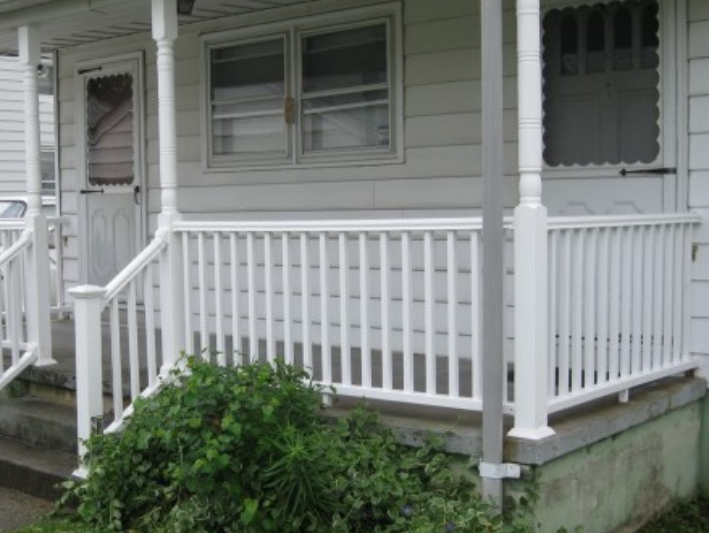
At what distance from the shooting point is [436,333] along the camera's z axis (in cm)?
703

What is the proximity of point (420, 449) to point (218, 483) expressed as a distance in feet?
3.07

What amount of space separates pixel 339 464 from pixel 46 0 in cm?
391

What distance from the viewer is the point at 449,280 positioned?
506 centimetres

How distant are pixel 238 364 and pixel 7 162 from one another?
15623 millimetres

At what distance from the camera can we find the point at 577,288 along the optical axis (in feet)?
17.1

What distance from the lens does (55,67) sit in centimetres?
966

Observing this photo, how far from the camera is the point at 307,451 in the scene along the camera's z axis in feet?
15.7

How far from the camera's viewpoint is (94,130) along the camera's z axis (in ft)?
30.9

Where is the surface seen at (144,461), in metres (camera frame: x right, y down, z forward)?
(-1.04, 0.97, 5.40)

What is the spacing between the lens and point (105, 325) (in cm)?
920

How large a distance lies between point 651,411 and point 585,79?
1984 millimetres

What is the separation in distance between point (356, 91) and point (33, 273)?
248cm

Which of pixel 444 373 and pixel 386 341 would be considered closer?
pixel 386 341

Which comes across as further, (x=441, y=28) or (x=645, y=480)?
(x=441, y=28)

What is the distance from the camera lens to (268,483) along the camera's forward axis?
483 centimetres

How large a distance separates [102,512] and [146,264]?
1.43 meters

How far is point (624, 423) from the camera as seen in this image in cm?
540

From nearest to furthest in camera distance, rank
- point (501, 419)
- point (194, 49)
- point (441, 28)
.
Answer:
point (501, 419), point (441, 28), point (194, 49)

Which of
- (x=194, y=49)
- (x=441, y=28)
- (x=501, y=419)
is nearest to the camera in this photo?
(x=501, y=419)

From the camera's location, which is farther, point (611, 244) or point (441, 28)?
point (441, 28)

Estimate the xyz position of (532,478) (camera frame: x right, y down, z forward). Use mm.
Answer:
(768, 919, 4784)

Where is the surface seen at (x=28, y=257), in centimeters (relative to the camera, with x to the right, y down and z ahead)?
(-217, -6, 723)
